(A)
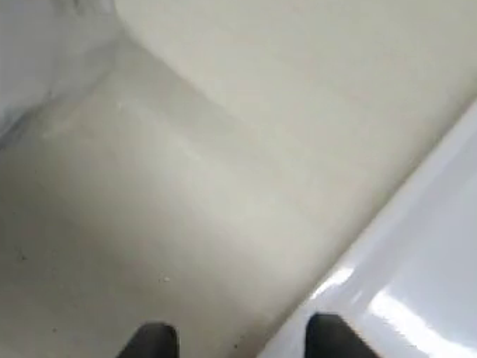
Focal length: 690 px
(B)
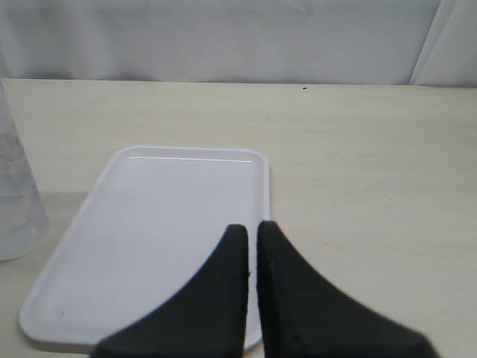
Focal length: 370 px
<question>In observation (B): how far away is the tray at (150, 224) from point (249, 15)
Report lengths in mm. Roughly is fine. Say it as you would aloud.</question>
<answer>Three hundred ninety-five millimetres.</answer>
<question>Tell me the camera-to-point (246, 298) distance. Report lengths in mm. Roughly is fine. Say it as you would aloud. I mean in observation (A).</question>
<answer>Two hundred fifty millimetres.</answer>
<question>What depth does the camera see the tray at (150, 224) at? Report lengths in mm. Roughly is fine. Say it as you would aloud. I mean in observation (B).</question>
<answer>Three hundred eighty-four millimetres.</answer>
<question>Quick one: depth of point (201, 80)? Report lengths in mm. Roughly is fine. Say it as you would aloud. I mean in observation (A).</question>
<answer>Two hundred fifty-eight millimetres.</answer>
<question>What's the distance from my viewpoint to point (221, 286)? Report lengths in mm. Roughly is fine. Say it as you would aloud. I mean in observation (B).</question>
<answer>Seventy-seven millimetres.</answer>
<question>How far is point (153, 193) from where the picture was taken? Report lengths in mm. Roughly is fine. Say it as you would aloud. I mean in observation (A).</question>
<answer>Two hundred fifty-four millimetres.</answer>
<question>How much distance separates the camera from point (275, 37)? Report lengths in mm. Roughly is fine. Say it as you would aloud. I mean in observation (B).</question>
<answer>Six hundred twenty-four millimetres.</answer>
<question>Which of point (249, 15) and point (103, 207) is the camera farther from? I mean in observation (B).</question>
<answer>Point (249, 15).</answer>
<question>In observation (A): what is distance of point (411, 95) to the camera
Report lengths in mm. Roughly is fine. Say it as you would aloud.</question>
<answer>Two hundred sixty millimetres.</answer>
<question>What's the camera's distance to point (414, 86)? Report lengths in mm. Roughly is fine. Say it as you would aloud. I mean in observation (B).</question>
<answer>Six hundred seventy-three millimetres.</answer>
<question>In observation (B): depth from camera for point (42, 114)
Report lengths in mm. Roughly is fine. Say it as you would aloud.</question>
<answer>Five hundred sixty-nine millimetres.</answer>
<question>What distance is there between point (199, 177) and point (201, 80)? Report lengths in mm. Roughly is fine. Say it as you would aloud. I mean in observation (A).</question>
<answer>Thirty-six millimetres.</answer>
